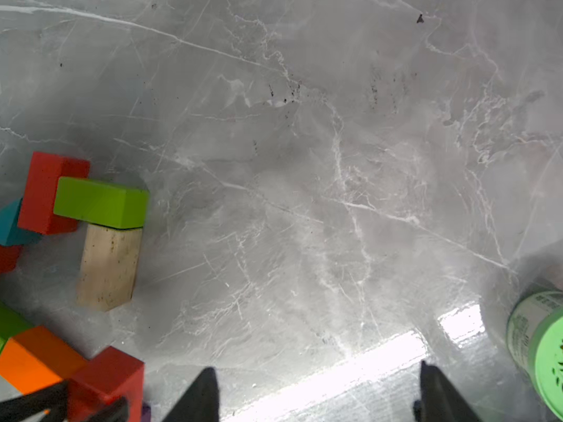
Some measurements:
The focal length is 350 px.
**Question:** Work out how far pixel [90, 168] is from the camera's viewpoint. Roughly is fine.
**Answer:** 32cm.

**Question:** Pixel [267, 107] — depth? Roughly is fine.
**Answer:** 29cm.

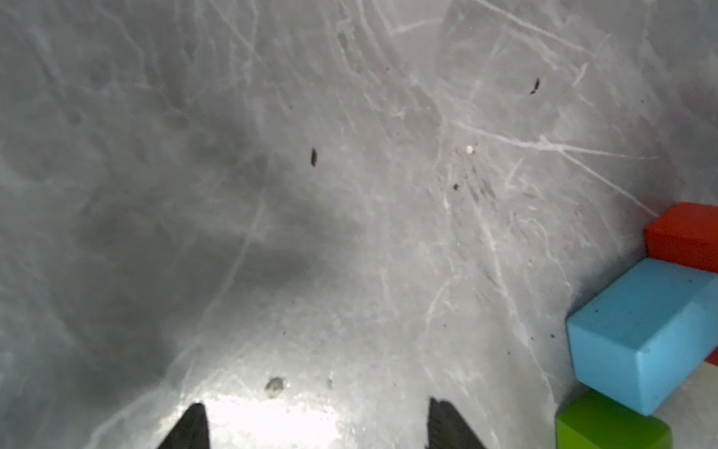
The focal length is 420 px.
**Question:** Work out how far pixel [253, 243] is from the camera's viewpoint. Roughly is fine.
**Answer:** 11cm.

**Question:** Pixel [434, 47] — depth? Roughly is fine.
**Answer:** 13cm.

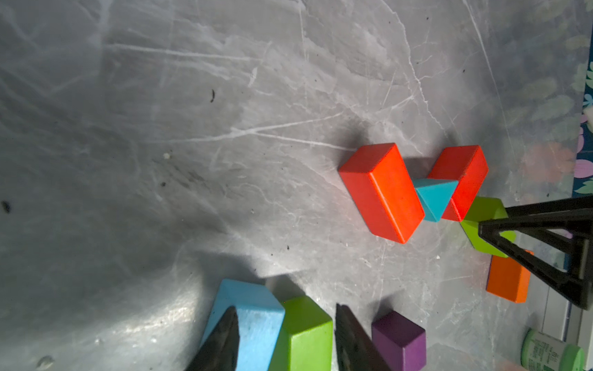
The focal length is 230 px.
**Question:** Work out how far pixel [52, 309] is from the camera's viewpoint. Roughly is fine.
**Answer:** 9cm.

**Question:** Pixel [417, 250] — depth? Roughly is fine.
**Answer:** 22cm.

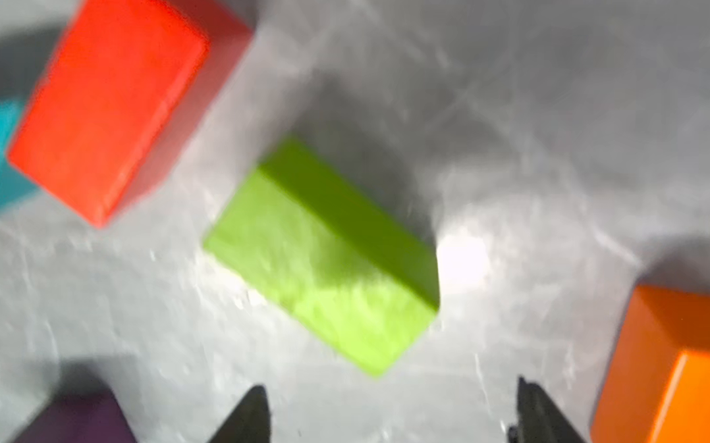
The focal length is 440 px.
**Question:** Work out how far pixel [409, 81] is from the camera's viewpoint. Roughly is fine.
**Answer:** 13cm.

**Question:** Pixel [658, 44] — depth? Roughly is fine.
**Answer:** 12cm.

